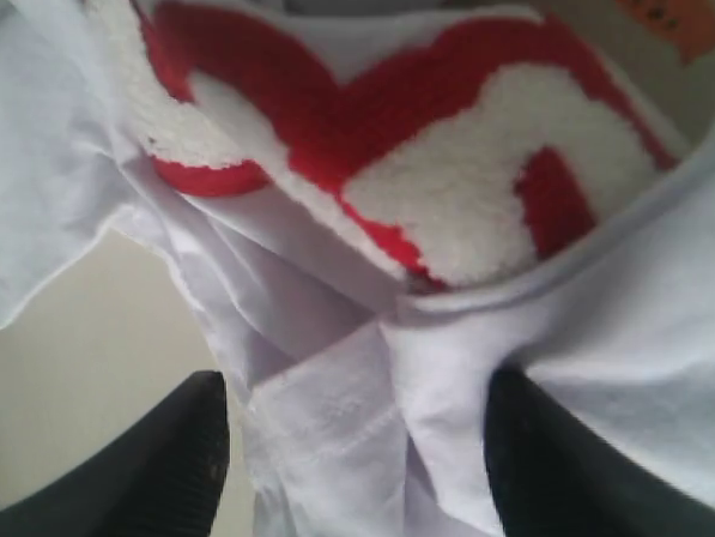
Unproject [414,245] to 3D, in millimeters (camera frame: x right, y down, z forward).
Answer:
(11, -5, 116)

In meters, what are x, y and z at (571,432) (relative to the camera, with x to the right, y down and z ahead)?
(0.033, 0.025, 0.093)

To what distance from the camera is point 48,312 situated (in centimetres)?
23.0

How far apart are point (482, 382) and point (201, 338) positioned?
12.4 cm

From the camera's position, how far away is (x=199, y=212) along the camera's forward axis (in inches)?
6.70

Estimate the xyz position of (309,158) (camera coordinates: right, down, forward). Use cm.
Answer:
(-1.0, -2.2, 11.9)

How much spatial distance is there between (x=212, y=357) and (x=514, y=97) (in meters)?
0.148

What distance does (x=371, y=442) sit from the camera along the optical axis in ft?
0.473

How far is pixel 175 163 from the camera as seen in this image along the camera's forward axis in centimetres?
16.1

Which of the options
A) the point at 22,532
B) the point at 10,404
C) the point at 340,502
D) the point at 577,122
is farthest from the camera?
the point at 10,404

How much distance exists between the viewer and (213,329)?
0.179 metres

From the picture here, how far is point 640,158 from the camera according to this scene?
0.111 meters

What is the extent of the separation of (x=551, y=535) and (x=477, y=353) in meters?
0.038

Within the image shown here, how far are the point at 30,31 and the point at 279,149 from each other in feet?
0.367

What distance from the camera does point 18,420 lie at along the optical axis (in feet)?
0.807

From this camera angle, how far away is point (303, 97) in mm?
118

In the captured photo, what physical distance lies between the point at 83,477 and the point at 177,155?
10.0 cm

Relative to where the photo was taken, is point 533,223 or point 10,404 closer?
point 533,223

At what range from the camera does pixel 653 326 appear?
0.113 meters

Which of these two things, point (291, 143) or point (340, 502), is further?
point (340, 502)

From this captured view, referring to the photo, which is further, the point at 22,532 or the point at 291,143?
the point at 291,143

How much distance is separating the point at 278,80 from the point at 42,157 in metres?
0.107

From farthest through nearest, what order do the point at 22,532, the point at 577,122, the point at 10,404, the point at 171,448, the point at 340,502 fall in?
1. the point at 10,404
2. the point at 340,502
3. the point at 577,122
4. the point at 171,448
5. the point at 22,532
